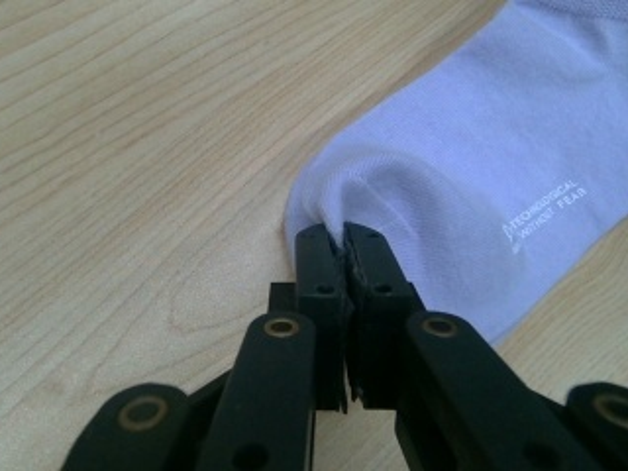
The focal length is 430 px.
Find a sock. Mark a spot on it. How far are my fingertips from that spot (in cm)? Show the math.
Where the fingertips would meet: at (329, 264), depth ≈ 11.4 cm
Sock: at (493, 167), depth ≈ 14.3 cm
Forward = object depth - fingertip depth = 14.3 - 11.4 = 2.9 cm
Right of the fingertips ≈ 5.8 cm
Down from the fingertips ≈ -3.0 cm
Total distance = sqrt(forward^2 + right^2 + down^2) = sqrt(2.9^2 + 5.8^2 + (-3.0)^2) = 7.1 cm
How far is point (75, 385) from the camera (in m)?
0.116
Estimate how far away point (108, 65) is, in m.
0.149
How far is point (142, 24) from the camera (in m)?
0.157
